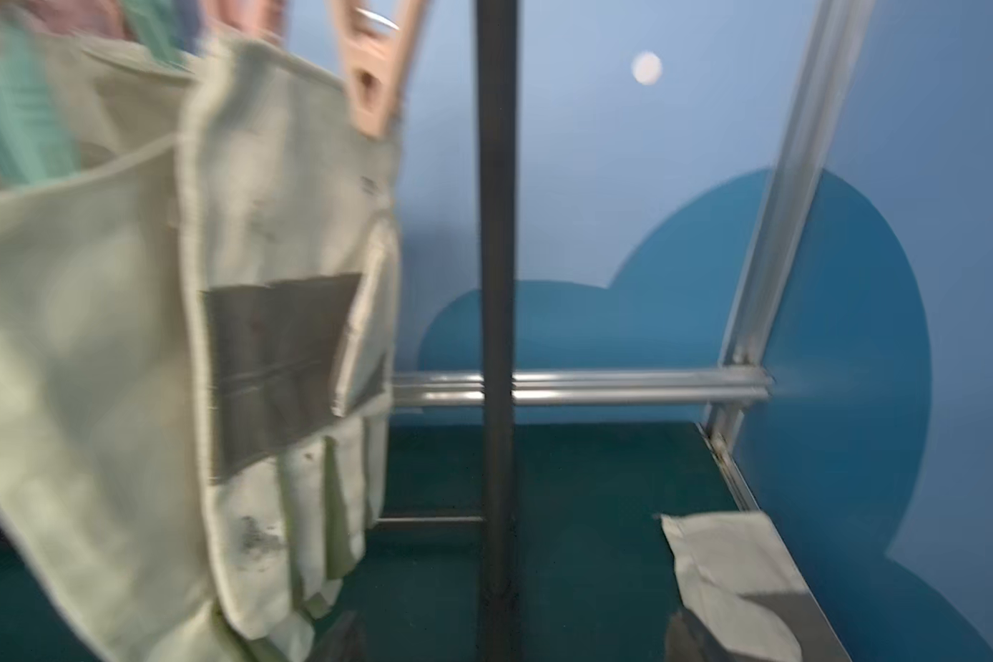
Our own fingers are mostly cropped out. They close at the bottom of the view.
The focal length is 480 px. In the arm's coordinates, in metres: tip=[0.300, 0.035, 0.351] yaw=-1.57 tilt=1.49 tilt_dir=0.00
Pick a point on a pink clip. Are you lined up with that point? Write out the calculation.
Pink clip: pixel (372, 94)
Spot straight below the gripper: below the picture
Offset right in the picture ≈ -0.048 m
Offset up in the picture ≈ 0.141 m
Picture right, in the arm's axes = (cos(yaw), sin(yaw)) = (cos(-1.57), sin(-1.57)) = (0.001, -1.000)
Picture up, in the arm's axes = (-sin(yaw), cos(yaw)) = (1.000, 0.001)
Move = offset right · picture right + offset up · picture up = -0.048 · (0.001, -1.000) + 0.141 · (1.000, 0.001) = (0.141, 0.048) m
Target = tip + move = (0.300, 0.035) + (0.141, 0.048) = (0.441, 0.083) m
Distance to move = √(0.141² + 0.048²) = 0.149 m
Lined up (within 0.02 m)? 0.149 ≥ 0.02, so no
